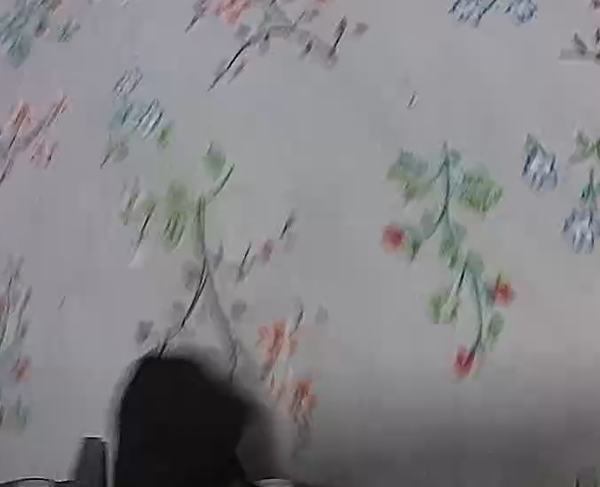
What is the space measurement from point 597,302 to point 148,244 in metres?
0.12

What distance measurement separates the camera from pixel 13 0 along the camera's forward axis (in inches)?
8.82

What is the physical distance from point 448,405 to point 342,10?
111mm

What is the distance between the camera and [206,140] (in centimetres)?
18.3

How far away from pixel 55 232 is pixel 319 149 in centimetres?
8.6

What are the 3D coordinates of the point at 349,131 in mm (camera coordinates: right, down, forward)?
(14, -29, 172)

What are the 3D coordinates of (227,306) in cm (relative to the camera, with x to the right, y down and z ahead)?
(-1.9, 1.7, 17.0)

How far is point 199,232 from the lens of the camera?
0.18 meters

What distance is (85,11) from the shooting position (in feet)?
0.69

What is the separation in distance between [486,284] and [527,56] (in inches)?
2.41

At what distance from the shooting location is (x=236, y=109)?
0.18 m

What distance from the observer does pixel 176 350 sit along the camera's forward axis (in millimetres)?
170

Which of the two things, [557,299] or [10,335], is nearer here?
[557,299]

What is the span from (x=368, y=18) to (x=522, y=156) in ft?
0.19

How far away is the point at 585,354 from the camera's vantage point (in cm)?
14.4

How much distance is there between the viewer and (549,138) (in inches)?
6.16

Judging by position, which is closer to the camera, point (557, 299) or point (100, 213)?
point (557, 299)

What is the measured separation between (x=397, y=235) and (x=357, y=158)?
0.076 feet

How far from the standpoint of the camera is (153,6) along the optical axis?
0.20 metres

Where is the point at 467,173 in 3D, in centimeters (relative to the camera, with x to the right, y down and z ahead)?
(4.3, -1.8, 16.1)
